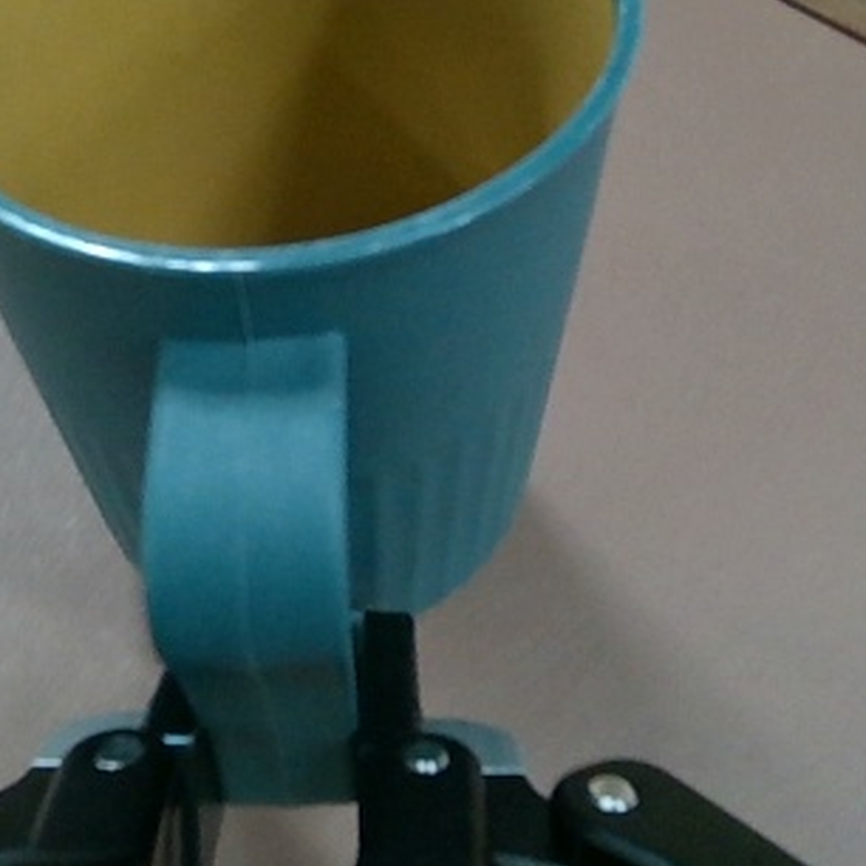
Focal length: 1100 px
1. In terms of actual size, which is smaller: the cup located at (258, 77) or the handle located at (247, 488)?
The handle.
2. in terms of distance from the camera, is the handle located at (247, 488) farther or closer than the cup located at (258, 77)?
Closer.
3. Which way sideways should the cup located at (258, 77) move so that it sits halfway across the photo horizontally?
Right.
